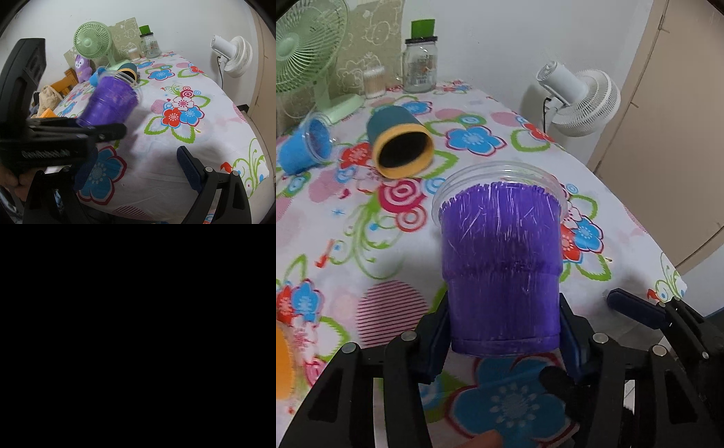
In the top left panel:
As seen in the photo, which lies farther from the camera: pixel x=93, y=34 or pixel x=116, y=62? Pixel x=116, y=62 sits farther back.
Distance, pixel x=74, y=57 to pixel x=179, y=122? I'd say 85.0 cm.
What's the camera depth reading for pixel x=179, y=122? Around 14.9 cm.
